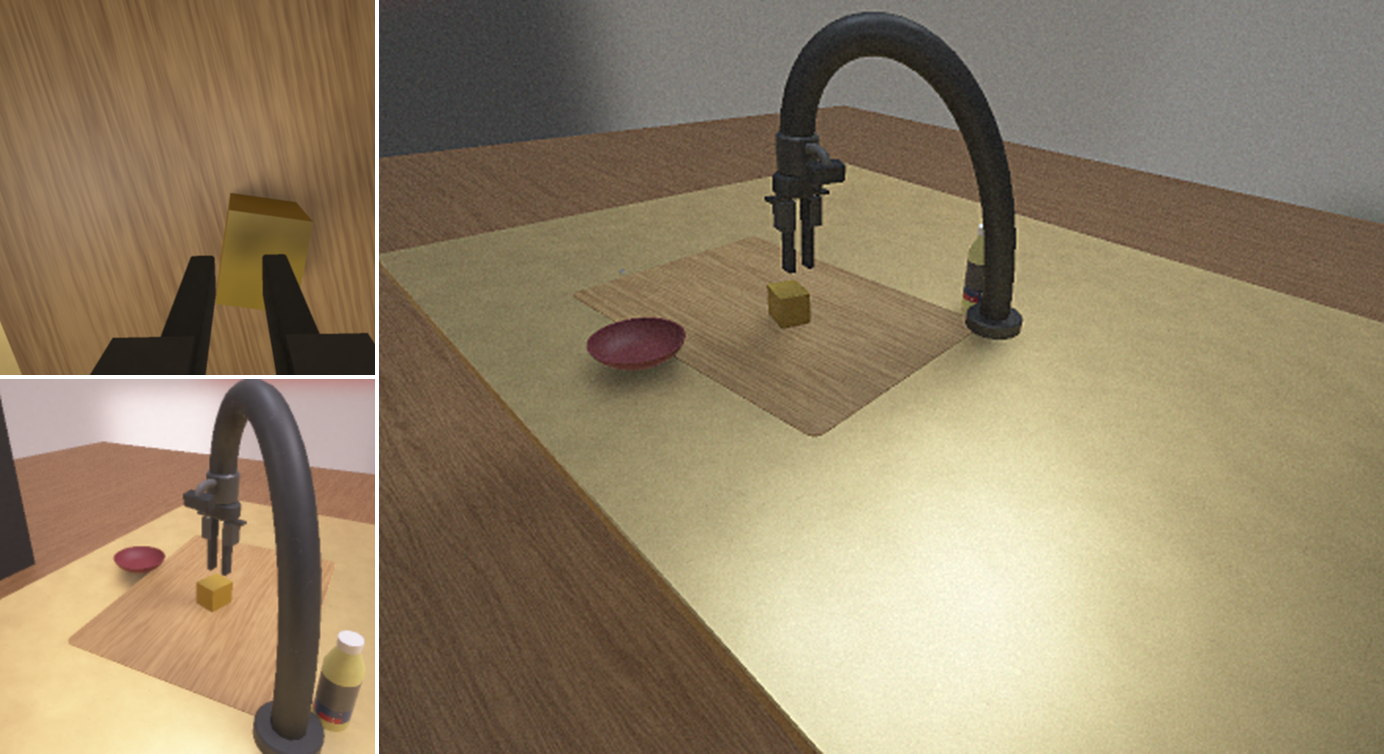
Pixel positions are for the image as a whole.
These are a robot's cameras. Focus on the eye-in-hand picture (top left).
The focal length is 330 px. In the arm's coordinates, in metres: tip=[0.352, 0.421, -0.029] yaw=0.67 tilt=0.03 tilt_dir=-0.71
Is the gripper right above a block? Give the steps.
Block: at (256, 239)
Where the gripper would land: (238, 249)
Offset right in the picture ~ 0.011 m
Offset up in the picture ~ 0.006 m
Picture right, in the arm's axes = (cos(yaw), sin(yaw)) = (cos(0.67), sin(0.67)) = (0.784, 0.621)
Picture up, in the arm's axes = (-sin(yaw), cos(yaw)) = (-0.621, 0.784)
Move = offset right * picture right + offset up * picture up = 0.011 * (0.784, 0.621) + 0.006 * (-0.621, 0.784) = (0.005, 0.012) m
Target = tip + move = (0.352, 0.421) + (0.005, 0.012) = (0.357, 0.433) m
Distance to move = sqrt(0.005**2 + 0.012**2) = 0.013 m
Lined up (within 0.02 m)? 0.013 < 0.02, so yes
